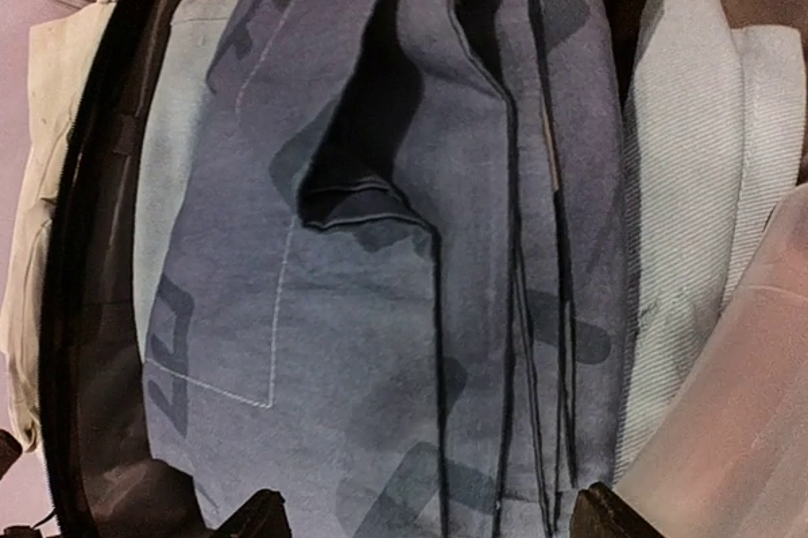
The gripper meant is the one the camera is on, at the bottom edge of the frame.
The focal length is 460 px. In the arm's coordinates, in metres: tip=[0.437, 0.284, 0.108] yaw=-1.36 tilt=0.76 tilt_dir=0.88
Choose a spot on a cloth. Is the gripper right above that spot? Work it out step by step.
Cloth: pixel (64, 45)
Spot straight below the gripper: (455, 497)
Gap right in the picture ≈ -0.309 m
Gap up in the picture ≈ 0.264 m
Picture right, in the arm's axes = (cos(yaw), sin(yaw)) = (cos(-1.36), sin(-1.36)) = (0.209, -0.978)
Picture up, in the arm's axes = (-sin(yaw), cos(yaw)) = (0.978, 0.209)
Move = gap right * picture right + gap up * picture up = -0.309 * (0.209, -0.978) + 0.264 * (0.978, 0.209) = (0.194, 0.357) m
New position = tip + move = (0.437, 0.284) + (0.194, 0.357) = (0.631, 0.641) m
Distance to move = sqrt(0.194^2 + 0.357^2) = 0.406 m
Lined up (within 0.02 m)? 0.406 >= 0.02, so no
